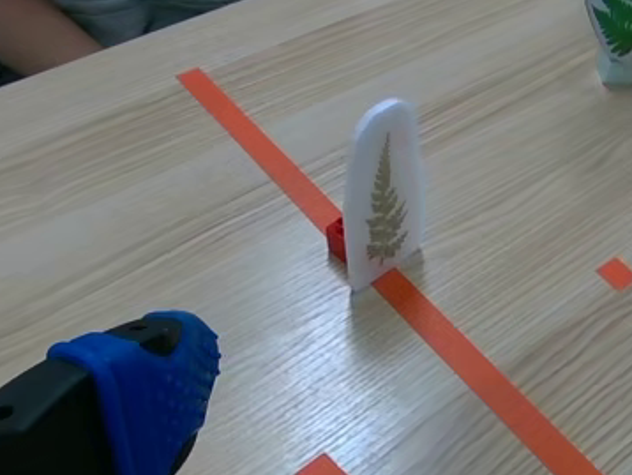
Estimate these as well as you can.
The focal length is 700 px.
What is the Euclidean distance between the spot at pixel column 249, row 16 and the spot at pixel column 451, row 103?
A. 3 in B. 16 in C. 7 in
C. 7 in
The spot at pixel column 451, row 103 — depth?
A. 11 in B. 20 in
B. 20 in
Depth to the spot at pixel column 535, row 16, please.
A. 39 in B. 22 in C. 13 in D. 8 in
B. 22 in
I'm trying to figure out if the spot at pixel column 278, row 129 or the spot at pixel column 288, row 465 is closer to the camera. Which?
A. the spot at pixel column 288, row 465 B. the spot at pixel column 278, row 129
A. the spot at pixel column 288, row 465
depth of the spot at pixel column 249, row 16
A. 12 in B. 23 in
B. 23 in
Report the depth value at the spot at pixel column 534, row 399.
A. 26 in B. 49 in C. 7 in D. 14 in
D. 14 in
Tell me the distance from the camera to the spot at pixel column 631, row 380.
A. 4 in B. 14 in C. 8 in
B. 14 in
